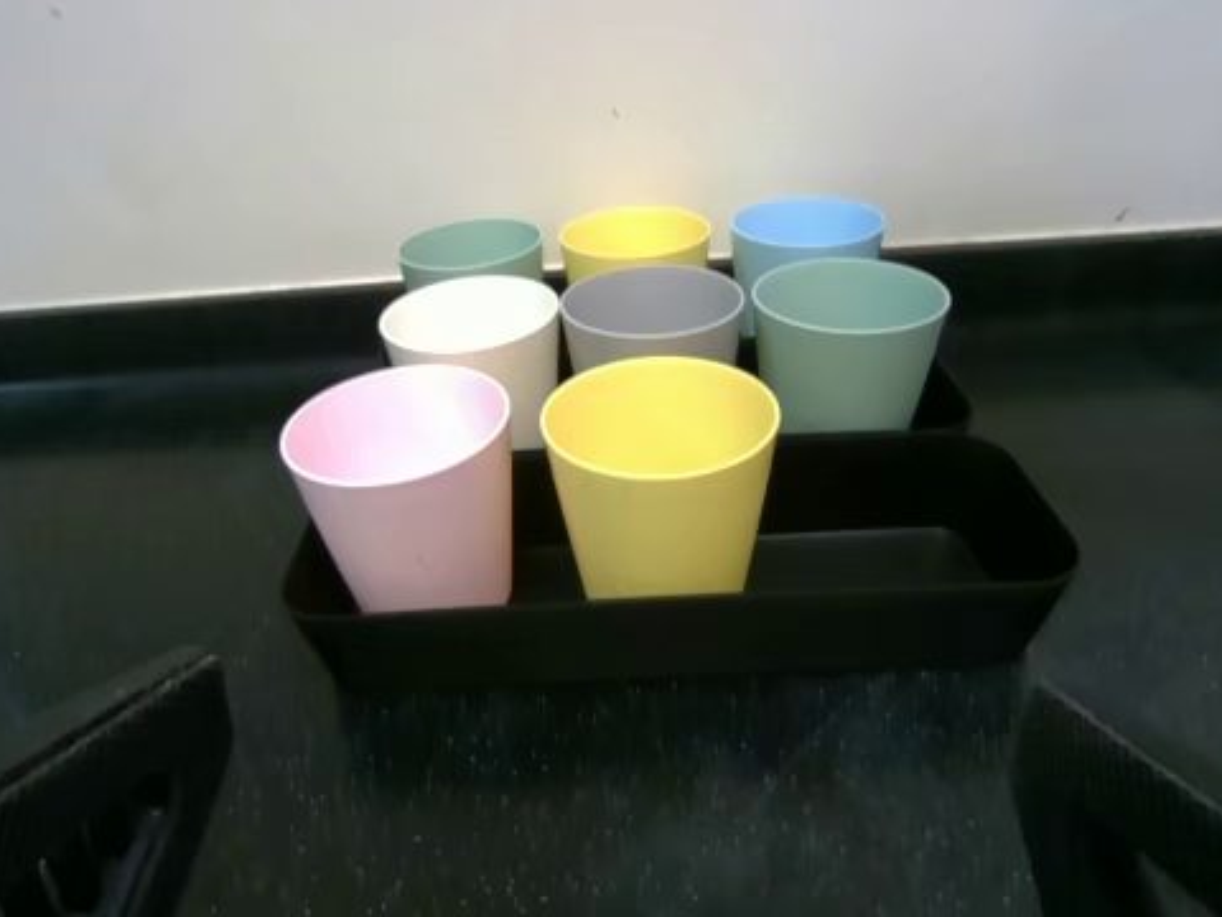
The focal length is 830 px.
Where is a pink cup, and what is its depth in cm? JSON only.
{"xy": [395, 444], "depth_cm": 31.2}
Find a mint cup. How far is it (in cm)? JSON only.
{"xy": [846, 309], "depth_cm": 37.7}
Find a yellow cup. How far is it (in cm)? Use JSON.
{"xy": [655, 421], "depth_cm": 30.5}
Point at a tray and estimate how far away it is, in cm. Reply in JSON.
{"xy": [915, 551], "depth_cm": 33.3}
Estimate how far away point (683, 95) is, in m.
0.477
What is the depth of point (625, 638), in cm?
27.1
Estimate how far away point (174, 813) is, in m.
0.088
